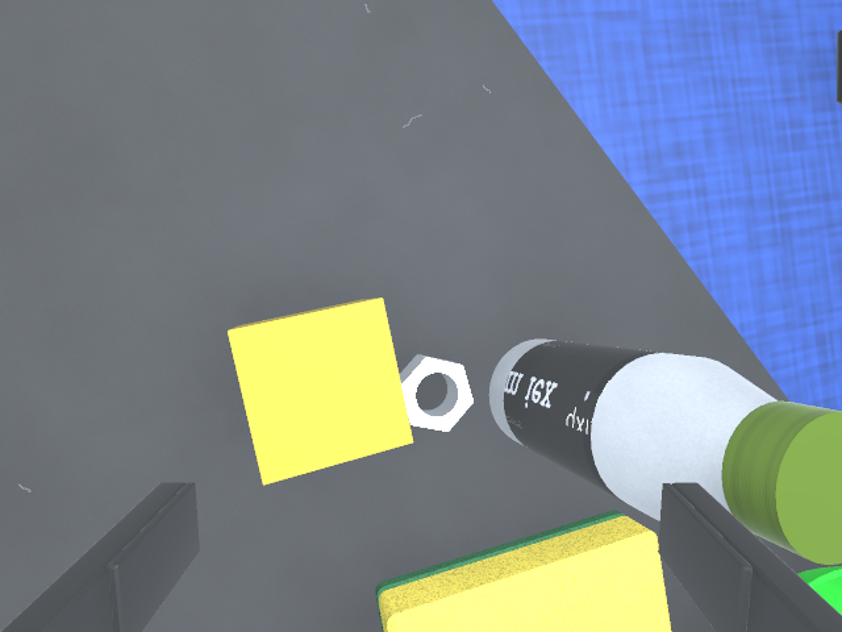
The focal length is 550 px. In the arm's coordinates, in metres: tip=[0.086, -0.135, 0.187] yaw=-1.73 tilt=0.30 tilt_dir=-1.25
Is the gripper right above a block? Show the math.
Block: pixel (320, 387)
Where the gripper would land: (362, 426)
Offset right in the image ≈ -0.020 m
Offset up in the image ≈ 0.022 m
Image right, in the arm's axes = (cos(yaw), sin(yaw)) = (cos(-1.73), sin(-1.73)) = (-0.159, -0.987)
Image up, in the arm's axes = (-sin(yaw), cos(yaw)) = (0.987, -0.159)
Move = offset right × image right + offset up × image up = -0.020 × (-0.159, -0.987) + 0.022 × (0.987, -0.159) = (0.025, 0.016) m
Target = tip + move = (0.086, -0.135) + (0.025, 0.016) = (0.111, -0.119) m
Length of the move = √(0.025² + 0.016²) = 0.030 m
Lined up (within 0.02 m)? 0.030 ≥ 0.02, so no
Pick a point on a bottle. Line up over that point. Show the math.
Bottle: pixel (678, 436)
Where the gripper would land: (362, 426)
Offset right in the image ≈ 0.058 m
Offset up in the image ≈ 0.016 m
Image right, in the arm's axes = (cos(yaw), sin(yaw)) = (cos(-1.73), sin(-1.73)) = (-0.159, -0.987)
Image up, in the arm's axes = (-sin(yaw), cos(yaw)) = (0.987, -0.159)
Move = offset right × image right + offset up × image up = 0.058 × (-0.159, -0.987) + 0.016 × (0.987, -0.159) = (0.007, -0.060) m
Target = tip + move = (0.086, -0.135) + (0.007, -0.060) = (0.093, -0.195) m
Length of the move = √(0.007² + (-0.060)²) = 0.060 m
Lined up before the move (within 0.02 m)? 0.060 ≥ 0.02, so no
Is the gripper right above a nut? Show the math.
Nut: pixel (451, 400)
Where the gripper would land: (362, 426)
Offset right in the image ≈ 0.034 m
Offset up in the image ≈ 0.010 m
Image right, in the arm's axes = (cos(yaw), sin(yaw)) = (cos(-1.73), sin(-1.73)) = (-0.159, -0.987)
Image up, in the arm's axes = (-sin(yaw), cos(yaw)) = (0.987, -0.159)
Move = offset right × image right + offset up × image up = 0.034 × (-0.159, -0.987) + 0.010 × (0.987, -0.159) = (0.004, -0.035) m
Target = tip + move = (0.086, -0.135) + (0.004, -0.035) = (0.090, -0.170) m
Length of the move = √(0.004² + (-0.035)²) = 0.035 m
Lined up (within 0.02 m)? 0.035 ≥ 0.02, so no
